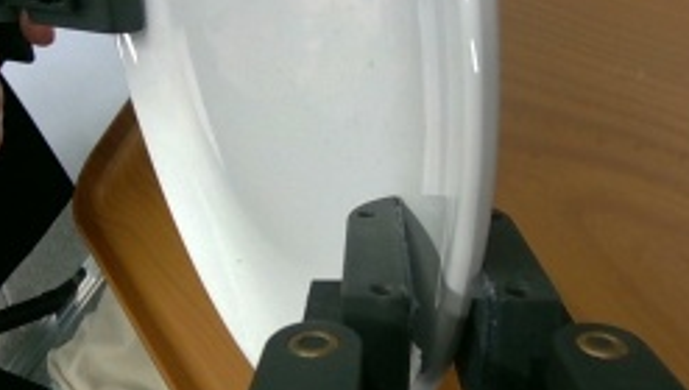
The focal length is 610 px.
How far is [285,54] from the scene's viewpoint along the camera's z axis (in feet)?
0.547

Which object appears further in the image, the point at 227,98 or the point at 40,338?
the point at 40,338

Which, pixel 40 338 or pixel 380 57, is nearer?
pixel 380 57

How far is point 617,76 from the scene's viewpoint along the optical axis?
193 mm

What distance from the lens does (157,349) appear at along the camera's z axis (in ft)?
0.853

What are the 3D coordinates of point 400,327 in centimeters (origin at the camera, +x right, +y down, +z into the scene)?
(0.7, 1.7, 7.6)

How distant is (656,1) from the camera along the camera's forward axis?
195mm

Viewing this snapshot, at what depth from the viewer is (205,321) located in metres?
0.260

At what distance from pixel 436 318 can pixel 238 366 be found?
0.555ft

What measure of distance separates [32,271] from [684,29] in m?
1.874

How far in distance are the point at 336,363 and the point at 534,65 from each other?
0.174 m

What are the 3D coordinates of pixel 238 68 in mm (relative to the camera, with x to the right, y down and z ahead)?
(-32, -39, 188)

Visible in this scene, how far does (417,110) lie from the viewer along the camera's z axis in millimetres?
109

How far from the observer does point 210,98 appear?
0.204 meters

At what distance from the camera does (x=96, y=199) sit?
1.139 feet

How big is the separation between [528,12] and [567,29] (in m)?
0.019

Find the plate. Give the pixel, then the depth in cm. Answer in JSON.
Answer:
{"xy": [299, 90], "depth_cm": 16.4}

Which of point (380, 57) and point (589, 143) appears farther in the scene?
point (589, 143)
